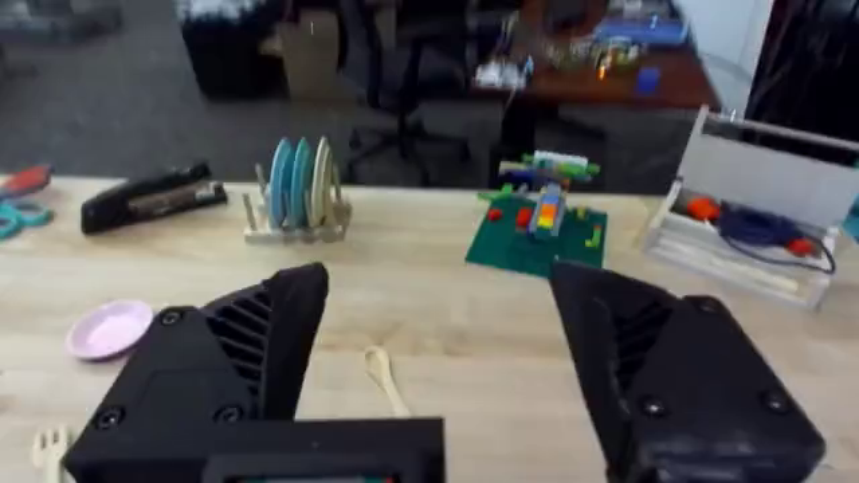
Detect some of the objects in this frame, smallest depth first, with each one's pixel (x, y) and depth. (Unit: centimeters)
1. wooden fork: [50, 444]; 41.3 cm
2. pink plate: [112, 329]; 50.8 cm
3. white wooden toolbox: [818, 195]; 56.4 cm
4. dark blue cable: [737, 226]; 57.3 cm
5. blue plate: [281, 175]; 57.8 cm
6. blue plate: [302, 167]; 58.1 cm
7. green building block baseplate: [499, 243]; 62.7 cm
8. teal scissors: [16, 213]; 66.0 cm
9. black stapler: [175, 191]; 68.1 cm
10. black office chair: [395, 81]; 217.3 cm
11. cardboard box: [308, 50]; 320.0 cm

